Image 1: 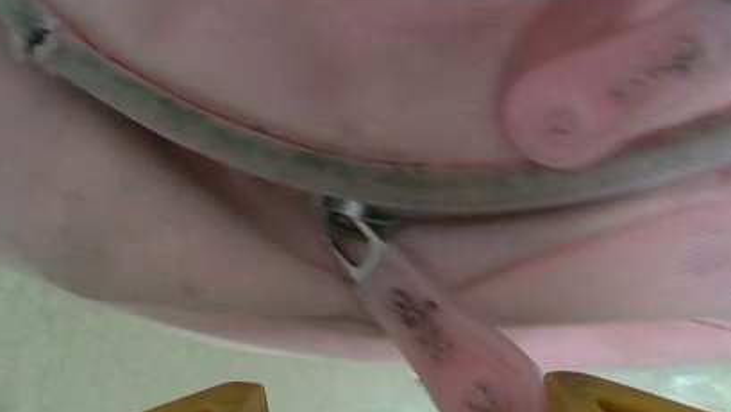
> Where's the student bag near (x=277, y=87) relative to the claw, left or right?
Left
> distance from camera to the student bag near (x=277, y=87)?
87 millimetres
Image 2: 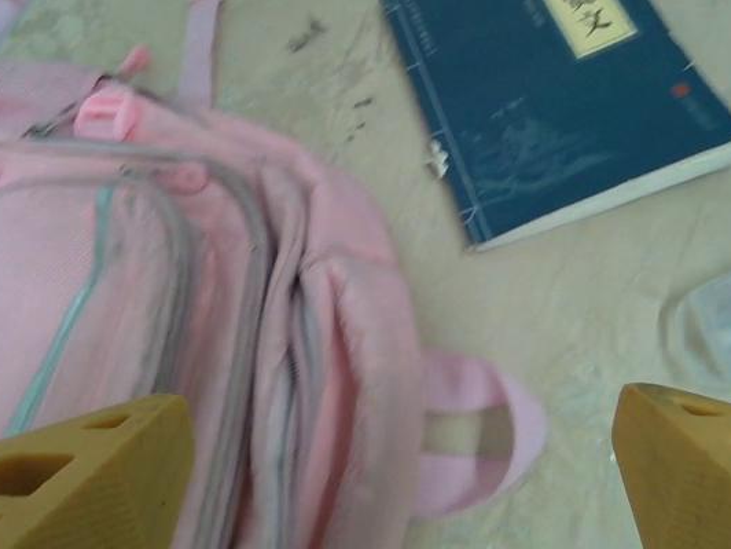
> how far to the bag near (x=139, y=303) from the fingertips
150 millimetres
